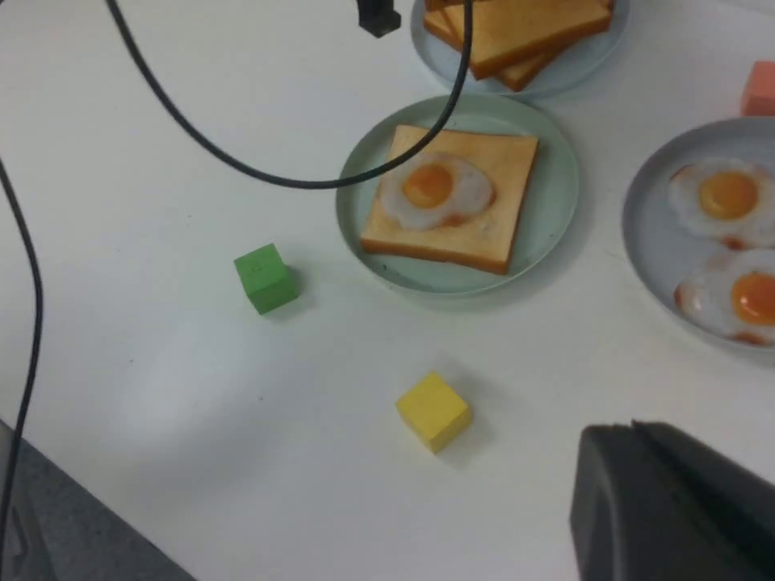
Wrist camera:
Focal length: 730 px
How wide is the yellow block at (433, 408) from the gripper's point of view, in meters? about 0.043 m
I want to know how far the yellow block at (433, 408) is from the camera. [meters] about 0.481 m
